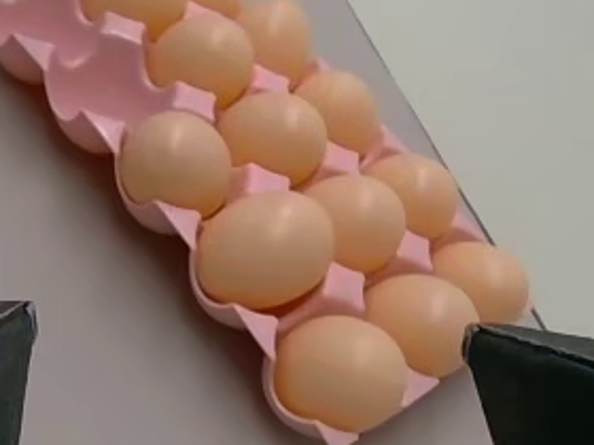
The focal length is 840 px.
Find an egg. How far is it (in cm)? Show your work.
Pixel: (340, 374)
Endpoints: (278, 351), (403, 392)
Size in pixels = sqrt((403 - 278)**2 + (392 - 351)**2) = 132 px
True size ~ 4.1 cm
Depth = focal length * true size / size in pixels = 840 * 4.1 / 132 = 26.1 cm
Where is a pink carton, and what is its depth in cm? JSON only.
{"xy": [85, 60], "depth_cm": 32.3}
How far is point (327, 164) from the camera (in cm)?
32.5
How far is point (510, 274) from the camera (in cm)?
31.8
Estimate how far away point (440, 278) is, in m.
0.319
